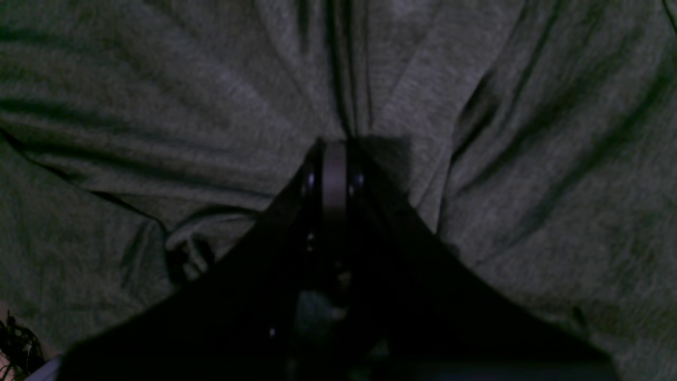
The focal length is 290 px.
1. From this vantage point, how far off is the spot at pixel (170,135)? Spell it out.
twelve centimetres
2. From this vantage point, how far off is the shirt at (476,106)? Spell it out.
ten centimetres
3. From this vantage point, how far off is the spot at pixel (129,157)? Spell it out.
thirteen centimetres
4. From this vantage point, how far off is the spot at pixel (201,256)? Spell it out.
thirteen centimetres
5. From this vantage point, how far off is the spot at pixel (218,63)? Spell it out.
eleven centimetres
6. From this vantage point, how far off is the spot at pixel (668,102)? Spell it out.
nine centimetres
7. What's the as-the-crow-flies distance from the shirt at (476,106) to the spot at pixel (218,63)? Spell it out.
ten centimetres
